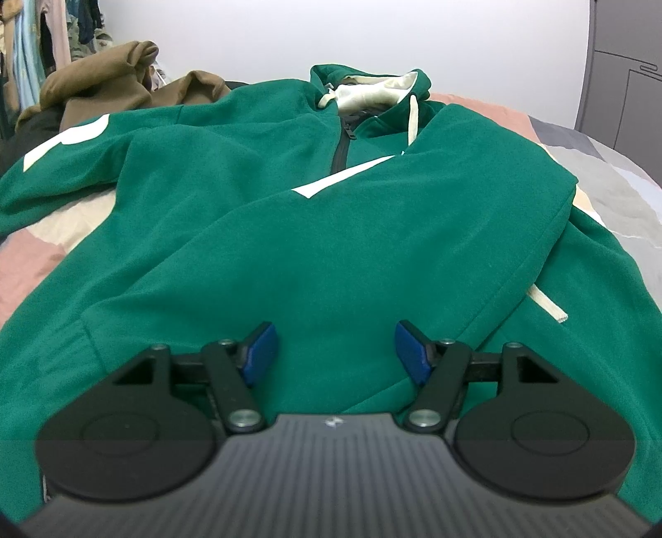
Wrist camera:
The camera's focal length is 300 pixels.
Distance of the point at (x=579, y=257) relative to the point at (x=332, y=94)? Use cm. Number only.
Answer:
48.2
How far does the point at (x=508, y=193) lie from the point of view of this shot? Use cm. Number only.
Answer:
21.8
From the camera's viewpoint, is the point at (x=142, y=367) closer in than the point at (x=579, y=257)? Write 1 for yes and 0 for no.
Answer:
1
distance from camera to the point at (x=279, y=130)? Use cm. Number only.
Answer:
37.4
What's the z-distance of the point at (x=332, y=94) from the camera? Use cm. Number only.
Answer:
50.6
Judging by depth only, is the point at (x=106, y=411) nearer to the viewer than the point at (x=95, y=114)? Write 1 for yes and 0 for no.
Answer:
1
